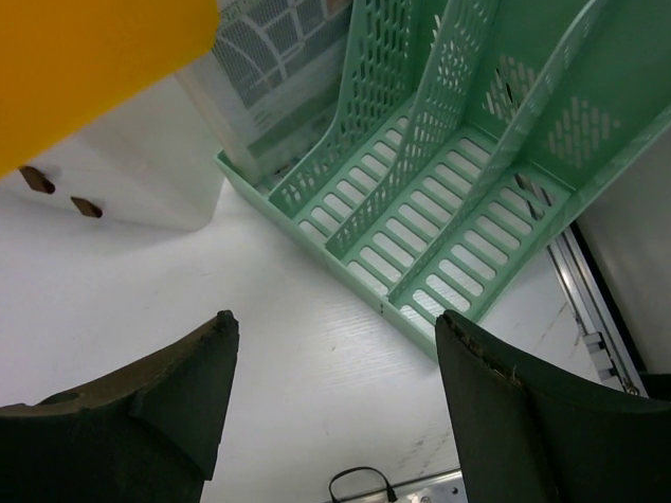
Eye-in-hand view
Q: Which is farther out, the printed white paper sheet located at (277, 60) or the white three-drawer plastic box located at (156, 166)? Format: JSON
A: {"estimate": "white three-drawer plastic box"}
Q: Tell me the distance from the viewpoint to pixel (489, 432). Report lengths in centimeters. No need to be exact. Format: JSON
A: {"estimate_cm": 10}
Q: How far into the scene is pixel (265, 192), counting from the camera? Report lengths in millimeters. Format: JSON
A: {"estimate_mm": 519}
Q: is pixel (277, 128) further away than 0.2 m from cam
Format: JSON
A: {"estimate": true}
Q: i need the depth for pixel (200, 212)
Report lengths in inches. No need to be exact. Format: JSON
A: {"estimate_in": 19}
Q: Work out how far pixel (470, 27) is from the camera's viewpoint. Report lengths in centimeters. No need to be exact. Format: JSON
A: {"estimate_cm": 34}
